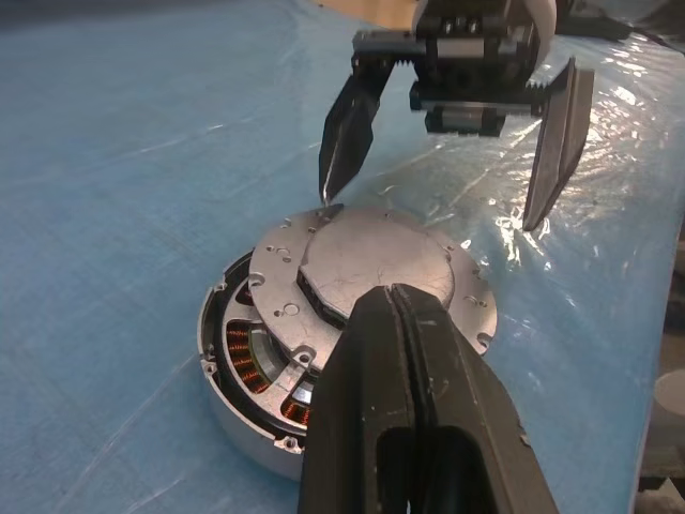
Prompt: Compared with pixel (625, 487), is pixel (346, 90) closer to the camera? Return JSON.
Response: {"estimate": false}

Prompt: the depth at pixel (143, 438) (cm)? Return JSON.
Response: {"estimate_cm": 14.9}

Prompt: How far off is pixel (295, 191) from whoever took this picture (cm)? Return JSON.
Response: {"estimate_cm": 26.0}

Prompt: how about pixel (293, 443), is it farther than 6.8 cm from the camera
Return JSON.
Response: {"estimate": true}

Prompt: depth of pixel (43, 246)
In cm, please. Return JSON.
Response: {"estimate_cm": 20.3}

